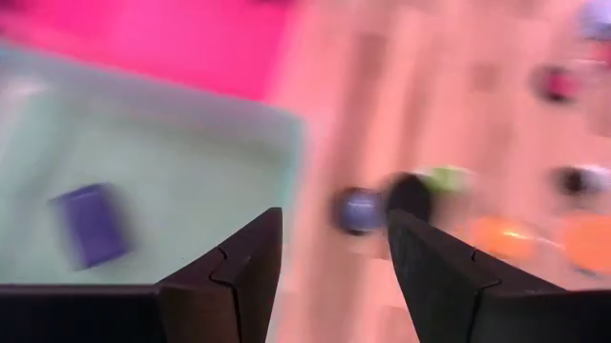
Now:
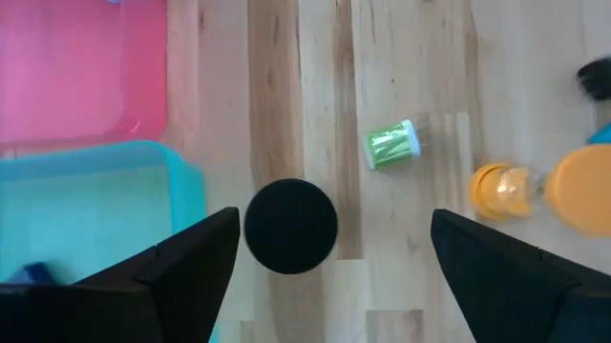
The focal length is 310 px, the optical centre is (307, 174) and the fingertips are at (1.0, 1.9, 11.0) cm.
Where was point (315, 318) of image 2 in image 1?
[345, 304]
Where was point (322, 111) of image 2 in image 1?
[390, 145]
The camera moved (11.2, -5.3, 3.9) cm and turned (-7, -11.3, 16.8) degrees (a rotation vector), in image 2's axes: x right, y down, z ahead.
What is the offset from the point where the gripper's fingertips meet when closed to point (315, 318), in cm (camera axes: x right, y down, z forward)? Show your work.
Same point in image 1: (345, 304)
Lens distortion: small
Without the rotation = (345, 304) rotated by (7, 11.3, -16.8) degrees = (438, 242)
Disparity in x = 438 - 315 = 123 px
Pixels from centre = 438 - 307 = 131 px
Depth = (focal length × move right - pixels from centre × move ahead) / disparity = (310 × 11.2 - 131 × 3.9) / 123 = (3472 - 510.9) / 123 = 2961.1 / 123 = 24.1 cm
Right of the camera = (x - centre x) × depth / focal length = (315 - 307) × 24.1 / 310 = 0.6 cm
Down from the camera = (y - centre y) × depth / focal length = (318 - 174) × 24.1 / 310 = 11.2 cm
Offset = (right, down, depth) - fingertips = (0.6, 11.2, 24.1) - (1.0, 1.9, 11.0) = (-0.4, 9.3, 13.1) cm
If I closed now, would that point be between the fingertips? no
